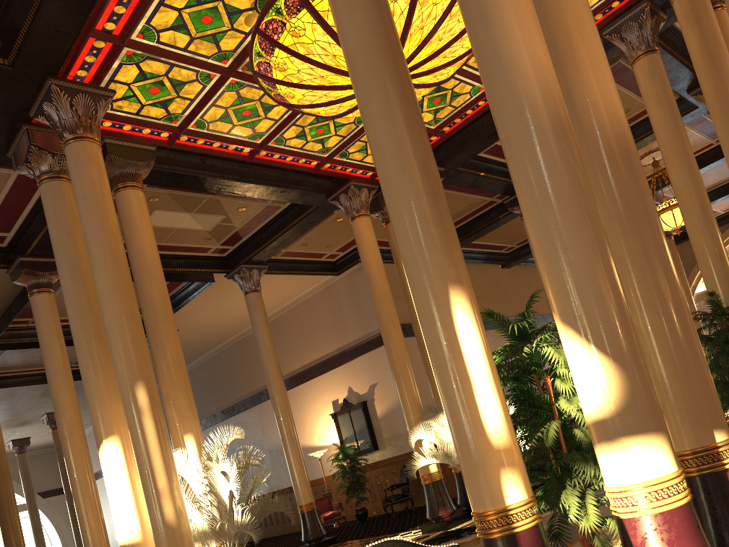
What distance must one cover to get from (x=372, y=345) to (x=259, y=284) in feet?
12.0

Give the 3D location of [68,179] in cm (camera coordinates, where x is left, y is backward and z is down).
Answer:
(333, -766, -101)

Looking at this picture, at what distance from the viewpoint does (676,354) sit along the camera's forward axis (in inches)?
131

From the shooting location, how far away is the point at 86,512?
935cm

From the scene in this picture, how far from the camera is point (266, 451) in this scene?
18.8 meters

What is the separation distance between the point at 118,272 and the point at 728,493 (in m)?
5.78

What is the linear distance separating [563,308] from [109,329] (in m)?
4.94

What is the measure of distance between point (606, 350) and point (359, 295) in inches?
523

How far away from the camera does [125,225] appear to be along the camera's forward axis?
8002 mm

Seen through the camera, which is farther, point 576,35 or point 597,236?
point 576,35

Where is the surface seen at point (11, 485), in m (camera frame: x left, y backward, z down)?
(6.95, -12.49, 4.19)

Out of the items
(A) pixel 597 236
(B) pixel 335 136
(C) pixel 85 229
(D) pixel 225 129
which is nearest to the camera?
(A) pixel 597 236

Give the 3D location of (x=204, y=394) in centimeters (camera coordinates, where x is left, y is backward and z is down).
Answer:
(532, -2122, 406)

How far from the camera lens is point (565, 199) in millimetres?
2981

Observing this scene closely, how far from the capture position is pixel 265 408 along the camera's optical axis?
18.8 metres

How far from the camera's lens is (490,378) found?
337 cm

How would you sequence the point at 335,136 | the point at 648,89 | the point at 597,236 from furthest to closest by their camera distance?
the point at 335,136 → the point at 648,89 → the point at 597,236

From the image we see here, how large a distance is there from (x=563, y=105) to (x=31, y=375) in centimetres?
1767

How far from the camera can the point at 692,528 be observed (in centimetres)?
253

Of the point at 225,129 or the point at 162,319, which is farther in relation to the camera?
the point at 225,129

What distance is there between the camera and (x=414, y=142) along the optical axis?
3751mm

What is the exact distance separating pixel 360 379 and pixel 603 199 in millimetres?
12722

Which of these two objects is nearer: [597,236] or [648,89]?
[597,236]
